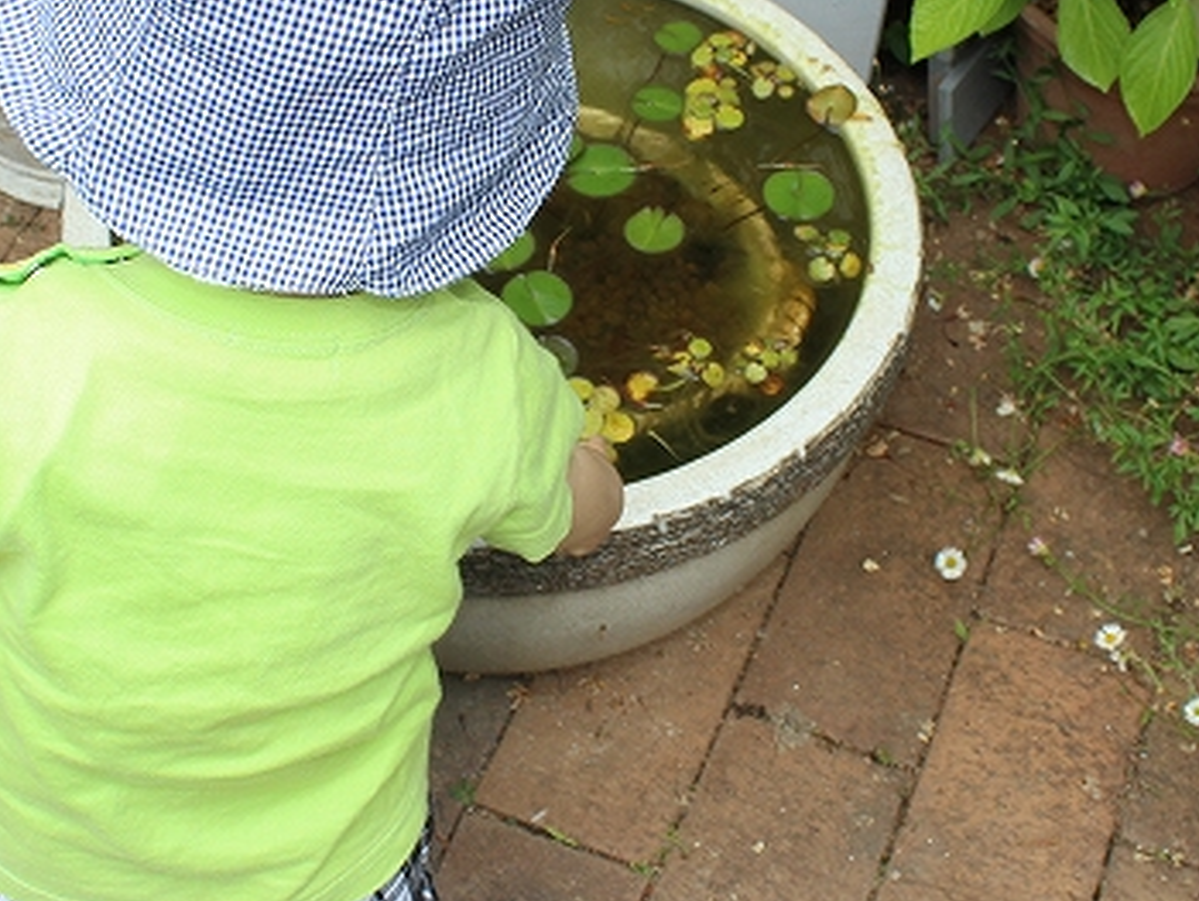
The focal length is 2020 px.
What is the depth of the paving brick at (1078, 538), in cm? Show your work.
Endpoints: (1094, 445), (1046, 639)
True span ≈ 26.4 cm
Span in pixels = √((1094 - 1046)² + (639 - 445)²) = 200 px
Distance = focal length · true span / span in pixels = 2020 · 26.4 / 200 = 266.6 cm
